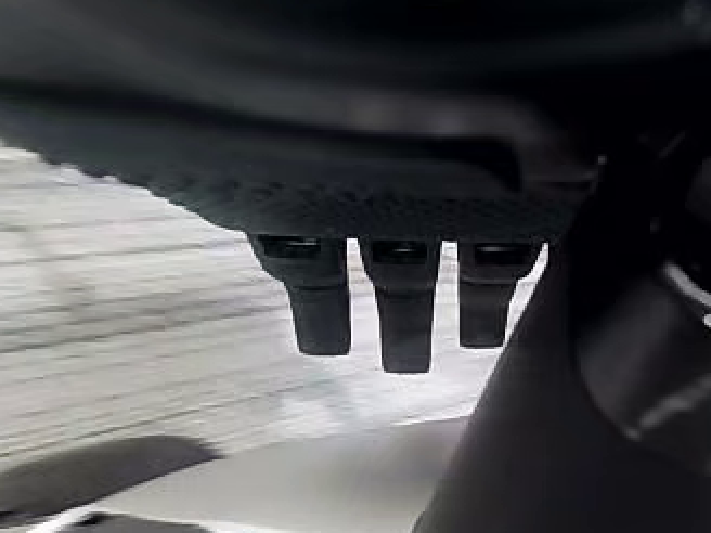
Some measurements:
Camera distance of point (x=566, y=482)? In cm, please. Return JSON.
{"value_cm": 5.7}
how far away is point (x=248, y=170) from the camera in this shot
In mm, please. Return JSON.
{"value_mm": 66}
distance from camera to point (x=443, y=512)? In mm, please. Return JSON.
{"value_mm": 73}
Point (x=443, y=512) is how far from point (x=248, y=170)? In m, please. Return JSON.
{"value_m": 0.042}
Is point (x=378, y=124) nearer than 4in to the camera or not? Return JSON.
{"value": true}
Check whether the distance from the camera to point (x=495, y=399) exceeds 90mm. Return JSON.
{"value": false}
